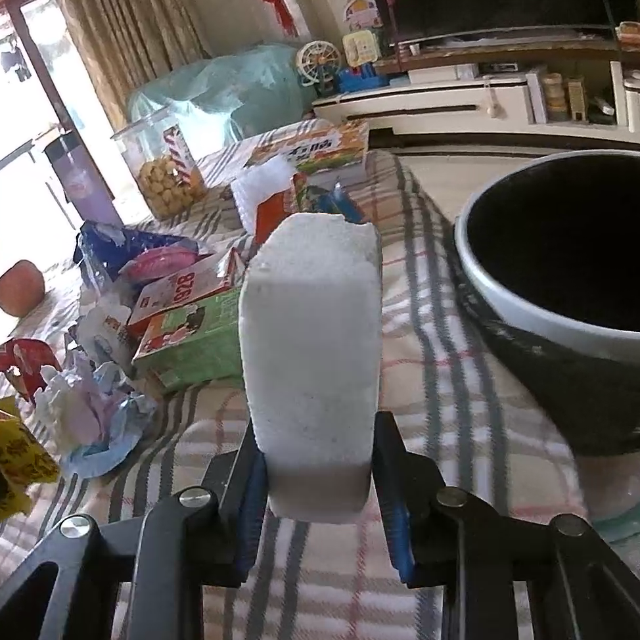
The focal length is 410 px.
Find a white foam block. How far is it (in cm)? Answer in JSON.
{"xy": [311, 297], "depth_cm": 7.4}
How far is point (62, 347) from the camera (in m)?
0.345
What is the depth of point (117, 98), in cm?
207.2
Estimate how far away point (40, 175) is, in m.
2.949
